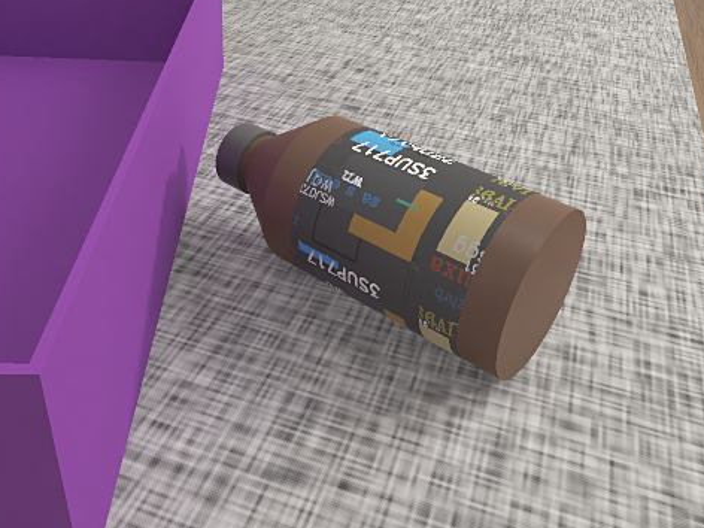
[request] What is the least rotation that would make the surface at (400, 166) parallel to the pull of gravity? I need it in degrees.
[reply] 77
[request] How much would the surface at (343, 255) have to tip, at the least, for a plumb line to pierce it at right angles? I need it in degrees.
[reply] 86
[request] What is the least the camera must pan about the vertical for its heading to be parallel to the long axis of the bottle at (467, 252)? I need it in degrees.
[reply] 55
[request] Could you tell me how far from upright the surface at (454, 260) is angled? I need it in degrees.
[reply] 34
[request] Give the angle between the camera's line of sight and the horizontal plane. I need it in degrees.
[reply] 36
